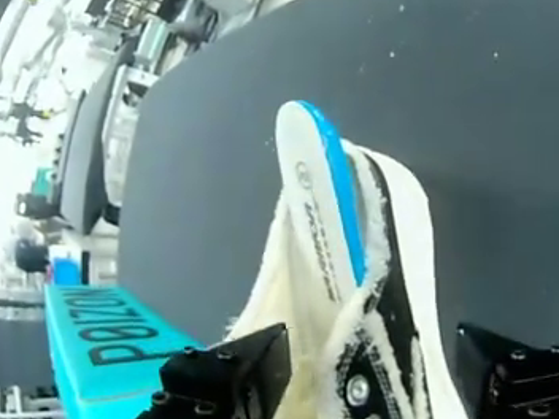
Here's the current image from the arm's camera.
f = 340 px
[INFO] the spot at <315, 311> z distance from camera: 0.138 meters.
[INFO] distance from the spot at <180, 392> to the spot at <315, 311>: 0.073 meters.
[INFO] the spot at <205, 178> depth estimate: 0.361 meters.
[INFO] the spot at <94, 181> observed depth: 1.064 meters.
